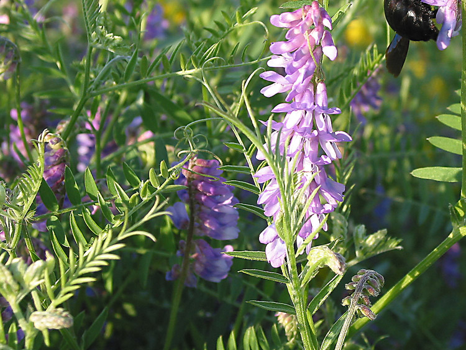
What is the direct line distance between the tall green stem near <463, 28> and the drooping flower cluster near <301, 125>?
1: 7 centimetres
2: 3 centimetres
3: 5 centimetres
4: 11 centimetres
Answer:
3
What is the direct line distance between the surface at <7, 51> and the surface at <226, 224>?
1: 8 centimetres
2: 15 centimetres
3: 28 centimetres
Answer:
1
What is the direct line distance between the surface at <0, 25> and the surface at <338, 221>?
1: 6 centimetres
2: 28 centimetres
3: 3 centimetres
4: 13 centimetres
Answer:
4
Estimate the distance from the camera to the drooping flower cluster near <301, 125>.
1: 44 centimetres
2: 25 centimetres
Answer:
2
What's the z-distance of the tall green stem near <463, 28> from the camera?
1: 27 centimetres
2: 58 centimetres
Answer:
1
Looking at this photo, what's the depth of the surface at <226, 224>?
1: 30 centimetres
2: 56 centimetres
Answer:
1
